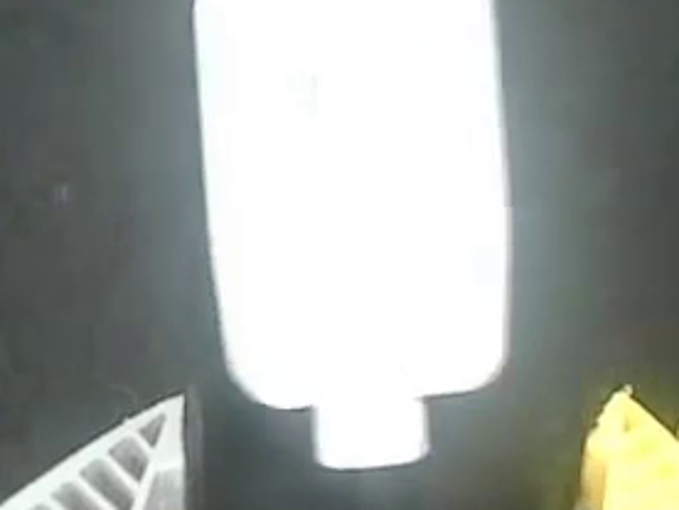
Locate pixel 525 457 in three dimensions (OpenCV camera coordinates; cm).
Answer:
(2.5, 2.7, 15.1)

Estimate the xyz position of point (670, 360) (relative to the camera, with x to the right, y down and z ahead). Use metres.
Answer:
(0.045, 0.015, 0.155)

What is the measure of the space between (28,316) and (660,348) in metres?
0.084

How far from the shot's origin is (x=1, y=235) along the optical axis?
13.8 centimetres

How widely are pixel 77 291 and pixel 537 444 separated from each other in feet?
0.210

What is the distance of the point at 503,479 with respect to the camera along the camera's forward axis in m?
0.150

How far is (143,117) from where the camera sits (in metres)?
0.142

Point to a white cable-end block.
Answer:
(350, 161)

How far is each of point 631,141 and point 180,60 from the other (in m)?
0.062

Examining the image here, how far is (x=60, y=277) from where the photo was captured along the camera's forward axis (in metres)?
0.139

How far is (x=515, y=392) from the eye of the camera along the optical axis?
0.151 metres

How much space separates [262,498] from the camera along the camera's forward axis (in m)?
0.144

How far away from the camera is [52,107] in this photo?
0.140 meters

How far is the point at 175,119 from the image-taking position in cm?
14.3
